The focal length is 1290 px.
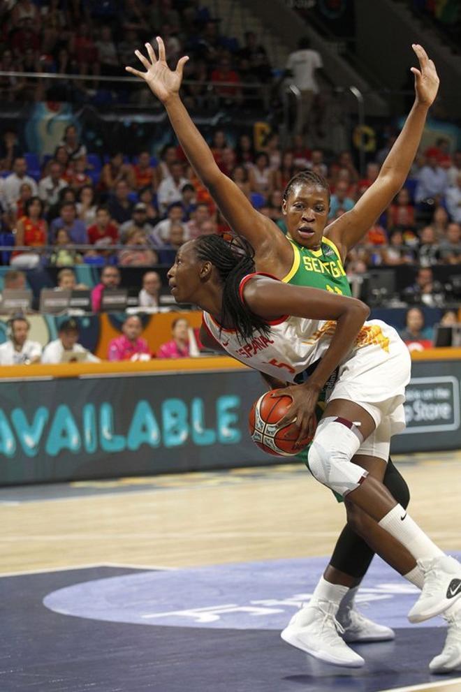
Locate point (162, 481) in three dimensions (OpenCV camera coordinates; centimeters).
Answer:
(-63, 125, 1196)

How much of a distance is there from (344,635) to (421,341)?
9487 millimetres

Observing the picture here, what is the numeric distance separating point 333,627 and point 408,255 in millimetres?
13902

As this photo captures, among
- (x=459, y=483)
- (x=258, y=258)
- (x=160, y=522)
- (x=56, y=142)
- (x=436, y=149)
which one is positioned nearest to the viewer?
(x=258, y=258)

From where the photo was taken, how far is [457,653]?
4758mm

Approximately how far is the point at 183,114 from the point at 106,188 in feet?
40.1

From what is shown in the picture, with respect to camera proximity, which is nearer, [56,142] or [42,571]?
[42,571]

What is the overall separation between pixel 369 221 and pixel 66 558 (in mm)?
3384

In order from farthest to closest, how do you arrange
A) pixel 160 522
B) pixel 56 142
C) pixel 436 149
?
pixel 436 149
pixel 56 142
pixel 160 522

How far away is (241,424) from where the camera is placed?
41.9ft

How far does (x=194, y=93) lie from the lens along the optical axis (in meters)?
19.6

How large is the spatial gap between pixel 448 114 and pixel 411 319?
1073 cm

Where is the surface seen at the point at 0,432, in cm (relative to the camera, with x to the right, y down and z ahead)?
(-204, 77, 1148)

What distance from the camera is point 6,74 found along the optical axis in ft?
55.6

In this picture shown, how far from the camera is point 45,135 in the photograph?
17.5m

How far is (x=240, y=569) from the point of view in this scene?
7.30 metres

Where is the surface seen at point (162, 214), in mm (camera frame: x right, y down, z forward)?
(-910, -1765, 17281)

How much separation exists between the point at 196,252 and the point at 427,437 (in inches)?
363

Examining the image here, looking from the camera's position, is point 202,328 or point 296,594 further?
point 296,594

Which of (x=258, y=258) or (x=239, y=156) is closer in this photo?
(x=258, y=258)

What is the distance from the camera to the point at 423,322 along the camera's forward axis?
1536cm

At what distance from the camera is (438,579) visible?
476 cm

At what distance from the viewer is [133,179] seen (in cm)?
1755
